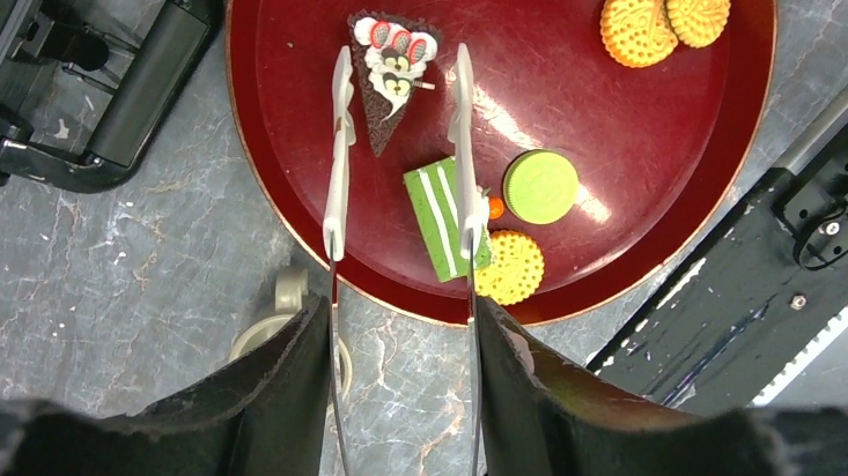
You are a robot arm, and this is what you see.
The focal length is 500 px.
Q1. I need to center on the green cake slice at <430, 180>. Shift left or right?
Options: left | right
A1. right

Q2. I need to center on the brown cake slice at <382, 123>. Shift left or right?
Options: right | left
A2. left

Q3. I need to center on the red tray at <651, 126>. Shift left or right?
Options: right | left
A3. right

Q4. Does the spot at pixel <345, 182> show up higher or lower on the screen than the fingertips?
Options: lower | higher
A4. higher

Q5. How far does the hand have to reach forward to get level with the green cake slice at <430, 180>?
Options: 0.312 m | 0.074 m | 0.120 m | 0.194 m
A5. 0.120 m

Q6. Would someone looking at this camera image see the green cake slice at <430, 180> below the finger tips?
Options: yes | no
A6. no

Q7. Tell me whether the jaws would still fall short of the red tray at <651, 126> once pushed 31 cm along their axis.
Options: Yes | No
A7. No

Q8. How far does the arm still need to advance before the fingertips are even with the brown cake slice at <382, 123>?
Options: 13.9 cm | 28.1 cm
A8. 13.9 cm

